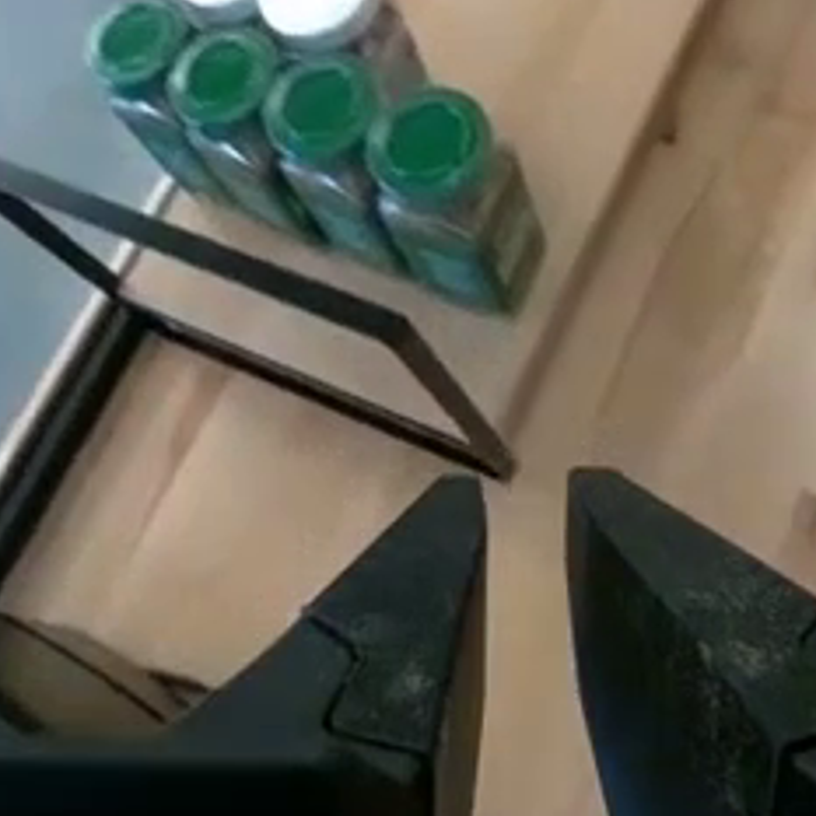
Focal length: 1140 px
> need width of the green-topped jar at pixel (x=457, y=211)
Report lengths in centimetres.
5.1cm
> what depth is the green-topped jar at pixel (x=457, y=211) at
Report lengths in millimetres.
393mm
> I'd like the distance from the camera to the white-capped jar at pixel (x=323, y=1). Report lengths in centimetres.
42.8cm
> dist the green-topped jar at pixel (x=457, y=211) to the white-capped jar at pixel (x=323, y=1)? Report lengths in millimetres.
102mm
